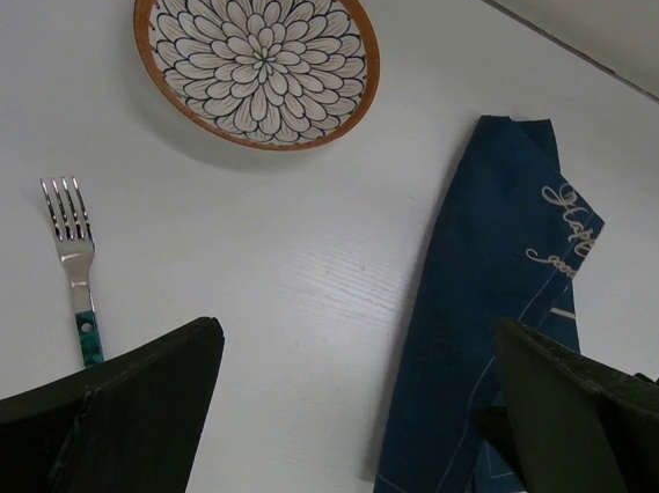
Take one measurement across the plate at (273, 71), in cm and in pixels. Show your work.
Actual size ≈ 19.5 cm
Edge pixels: (148, 71), (379, 71)
Size in pixels = 379 − 148 = 231 px
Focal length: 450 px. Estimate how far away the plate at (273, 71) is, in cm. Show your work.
Distance = focal length × actual size ÷ size in pixels = 450 × 19.5 ÷ 231 = 38.0 cm
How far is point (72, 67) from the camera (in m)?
0.359
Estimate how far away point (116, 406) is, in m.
0.090
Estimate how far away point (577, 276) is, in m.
0.494
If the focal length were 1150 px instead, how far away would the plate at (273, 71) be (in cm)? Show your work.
Distance = focal length × actual size ÷ size in pixels = 1150 × 19.5 ÷ 231 = 97.1 cm
